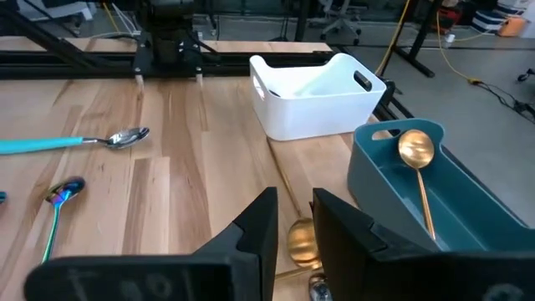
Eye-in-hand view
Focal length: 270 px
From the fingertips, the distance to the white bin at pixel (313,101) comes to 29 centimetres.
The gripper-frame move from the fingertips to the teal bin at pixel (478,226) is 23 centimetres right, 14 centimetres down and 17 centimetres forward.
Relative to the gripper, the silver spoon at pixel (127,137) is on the left.
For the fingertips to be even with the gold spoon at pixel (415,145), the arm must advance 24 centimetres.
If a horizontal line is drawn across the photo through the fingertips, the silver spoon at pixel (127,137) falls above it.
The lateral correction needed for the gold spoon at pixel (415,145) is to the right.
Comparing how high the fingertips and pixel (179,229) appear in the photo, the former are higher.
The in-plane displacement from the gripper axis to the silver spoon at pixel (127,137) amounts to 21 centimetres left and 6 centimetres down.
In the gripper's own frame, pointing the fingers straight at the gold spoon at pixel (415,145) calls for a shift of 18 centimetres right and 6 centimetres down.
